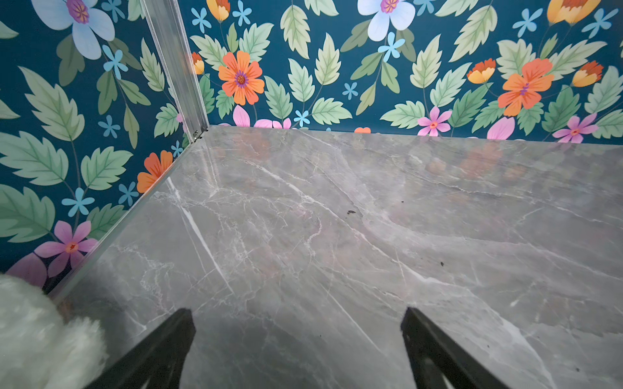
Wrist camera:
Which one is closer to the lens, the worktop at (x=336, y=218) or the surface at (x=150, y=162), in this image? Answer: The worktop at (x=336, y=218) sits closer.
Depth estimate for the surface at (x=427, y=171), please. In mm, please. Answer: 328 millimetres or so.
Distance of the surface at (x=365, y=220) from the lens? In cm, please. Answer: Approximately 25.8 centimetres.
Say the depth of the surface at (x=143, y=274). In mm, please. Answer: I'd estimate 208 millimetres.
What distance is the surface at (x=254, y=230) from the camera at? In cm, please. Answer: 24.7 centimetres, roughly.
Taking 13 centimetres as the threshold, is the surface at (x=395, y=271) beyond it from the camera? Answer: yes
